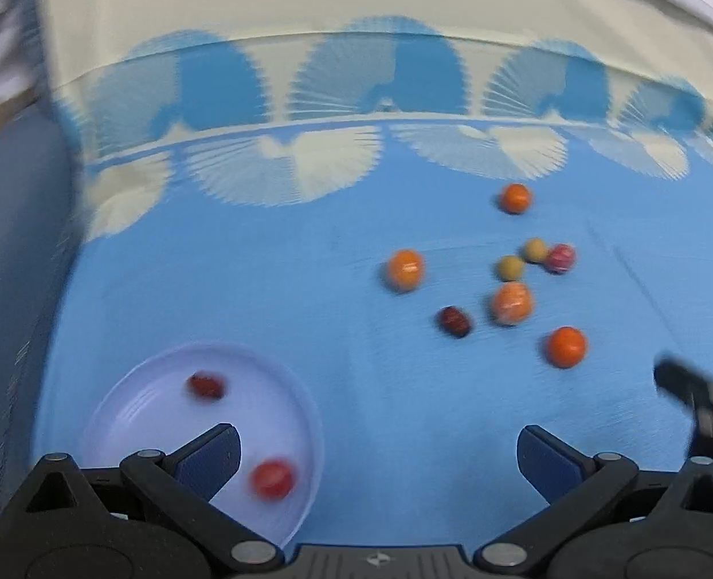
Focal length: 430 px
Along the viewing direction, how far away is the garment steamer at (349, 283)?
Not visible

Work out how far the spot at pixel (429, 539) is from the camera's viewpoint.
Around 26.1 centimeters

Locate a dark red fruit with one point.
(207, 385)

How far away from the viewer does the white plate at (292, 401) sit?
Around 32.1 centimeters

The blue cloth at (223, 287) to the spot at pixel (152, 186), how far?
Around 24.9 centimeters

